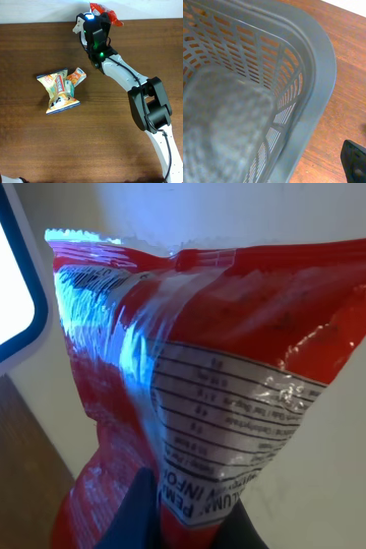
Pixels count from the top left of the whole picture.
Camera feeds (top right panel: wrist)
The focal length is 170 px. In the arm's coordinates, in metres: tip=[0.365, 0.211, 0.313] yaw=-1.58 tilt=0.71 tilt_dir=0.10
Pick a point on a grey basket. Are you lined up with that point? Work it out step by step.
Grey basket: pixel (321, 76)
Going straight down, the gripper lands at: (272, 137)
Error right in the picture ~ 0.048 m
Error up in the picture ~ 0.057 m
Picture right, in the arm's axes = (cos(yaw), sin(yaw)) = (cos(-1.58), sin(-1.58)) = (-0.009, -1.000)
Picture up, in the arm's axes = (-sin(yaw), cos(yaw)) = (1.000, -0.009)
Move = error right * picture right + error up * picture up = 0.048 * (-0.009, -1.000) + 0.057 * (1.000, -0.009) = (0.057, -0.049) m
New position = tip + move = (0.365, 0.211) + (0.057, -0.049) = (0.422, 0.162) m
Length of the move = sqrt(0.057**2 + (-0.049)**2) = 0.075 m
Lined up (within 0.02 m)? 0.075 >= 0.02, so no
